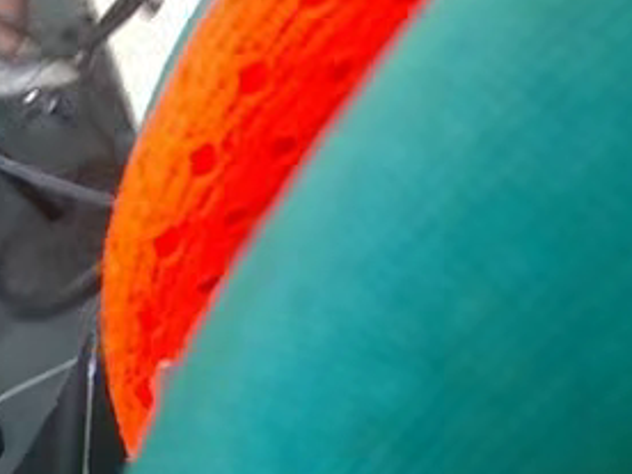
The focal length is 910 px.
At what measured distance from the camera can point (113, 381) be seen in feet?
0.238

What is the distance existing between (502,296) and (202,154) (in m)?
0.027

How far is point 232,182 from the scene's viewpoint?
0.216 ft

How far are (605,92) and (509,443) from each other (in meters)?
0.018

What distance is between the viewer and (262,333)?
0.175 feet

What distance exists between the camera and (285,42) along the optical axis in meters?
0.063

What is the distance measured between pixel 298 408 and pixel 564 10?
0.025 m

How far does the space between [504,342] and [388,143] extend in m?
0.012

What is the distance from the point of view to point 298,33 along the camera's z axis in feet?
0.206

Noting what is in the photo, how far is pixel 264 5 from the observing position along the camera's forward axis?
0.063 metres

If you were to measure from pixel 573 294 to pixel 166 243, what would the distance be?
0.112ft

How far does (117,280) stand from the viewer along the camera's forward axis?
74 millimetres

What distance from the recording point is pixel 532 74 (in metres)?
0.048

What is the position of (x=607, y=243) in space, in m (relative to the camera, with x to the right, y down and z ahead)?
(0.014, 0.000, 0.047)

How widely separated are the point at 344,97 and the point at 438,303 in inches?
0.81

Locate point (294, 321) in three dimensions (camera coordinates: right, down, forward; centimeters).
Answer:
(-0.1, 0.5, 5.2)

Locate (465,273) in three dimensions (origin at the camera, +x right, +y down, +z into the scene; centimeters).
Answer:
(0.7, 0.2, 4.8)

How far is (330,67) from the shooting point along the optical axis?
0.063 m
